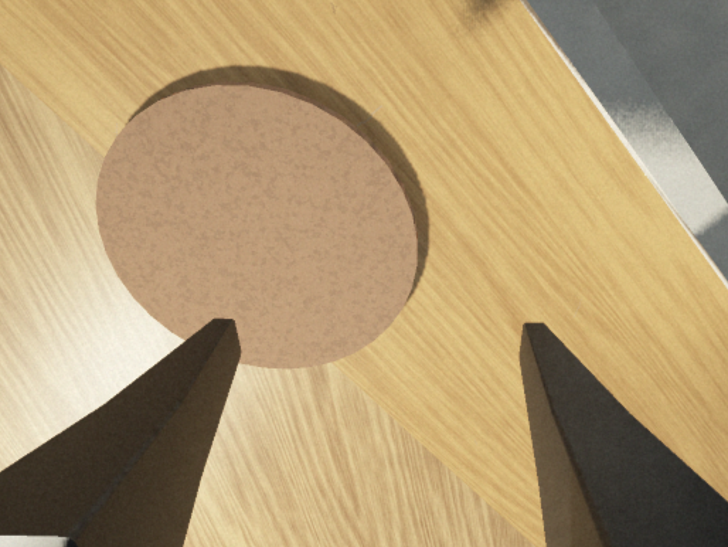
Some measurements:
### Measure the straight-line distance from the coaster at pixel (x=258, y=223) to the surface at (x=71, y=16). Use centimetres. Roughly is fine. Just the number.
7

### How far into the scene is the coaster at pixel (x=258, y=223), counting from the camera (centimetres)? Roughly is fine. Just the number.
17

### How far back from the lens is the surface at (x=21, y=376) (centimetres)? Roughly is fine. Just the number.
23

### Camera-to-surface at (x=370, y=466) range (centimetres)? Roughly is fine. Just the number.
24

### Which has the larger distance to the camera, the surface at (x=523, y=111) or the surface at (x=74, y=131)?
surface at (x=74, y=131)

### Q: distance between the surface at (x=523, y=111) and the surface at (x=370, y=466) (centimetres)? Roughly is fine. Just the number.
16

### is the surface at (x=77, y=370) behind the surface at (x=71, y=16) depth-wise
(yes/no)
Yes

